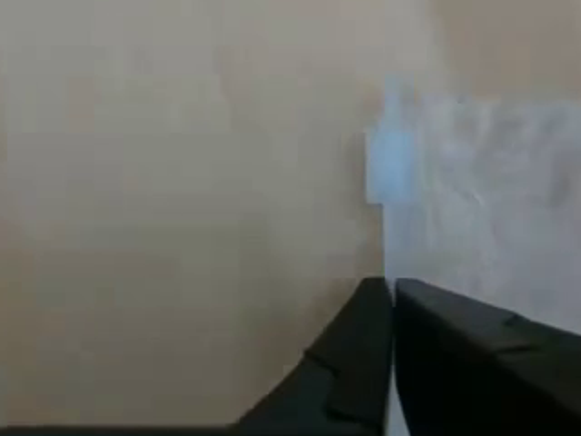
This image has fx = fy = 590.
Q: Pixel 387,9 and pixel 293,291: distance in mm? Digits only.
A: 65
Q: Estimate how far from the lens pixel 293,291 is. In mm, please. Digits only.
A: 113
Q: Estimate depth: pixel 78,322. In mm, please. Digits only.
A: 101
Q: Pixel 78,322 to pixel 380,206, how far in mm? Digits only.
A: 60
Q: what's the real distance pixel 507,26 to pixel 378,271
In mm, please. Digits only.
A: 68
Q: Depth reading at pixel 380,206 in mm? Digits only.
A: 120
